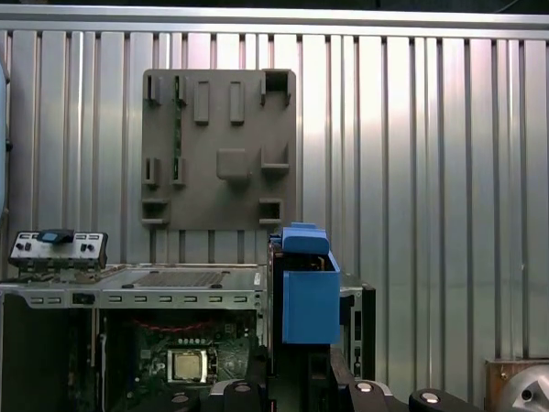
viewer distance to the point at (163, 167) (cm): 48.1
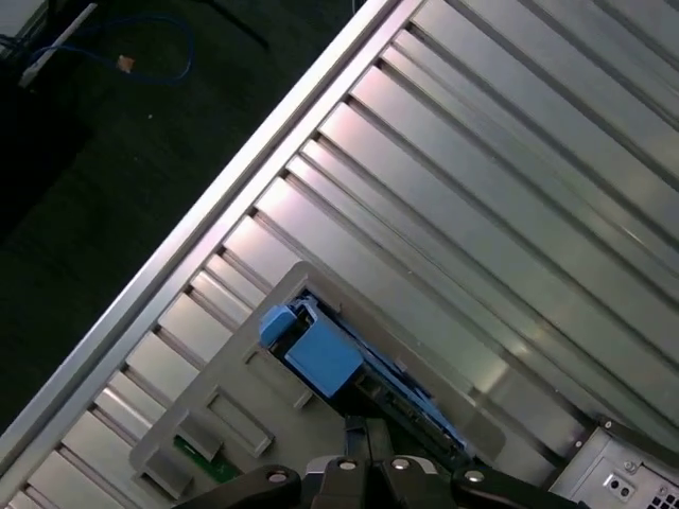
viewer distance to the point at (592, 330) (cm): 33.7
